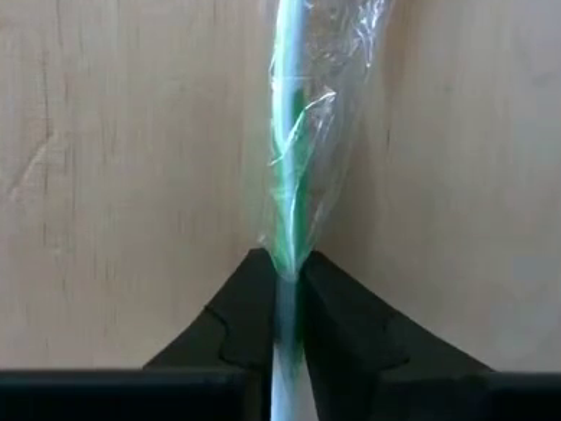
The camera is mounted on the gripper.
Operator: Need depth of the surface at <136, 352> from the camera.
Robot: Roughly 10.5 cm.
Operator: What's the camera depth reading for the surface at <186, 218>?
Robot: Roughly 10.1 cm.
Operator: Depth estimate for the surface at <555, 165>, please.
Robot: Roughly 10.8 cm.
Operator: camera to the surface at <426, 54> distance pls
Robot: Roughly 10.0 cm.
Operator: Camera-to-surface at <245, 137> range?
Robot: Roughly 9.9 cm.
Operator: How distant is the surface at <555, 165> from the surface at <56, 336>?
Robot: Roughly 11.8 cm.
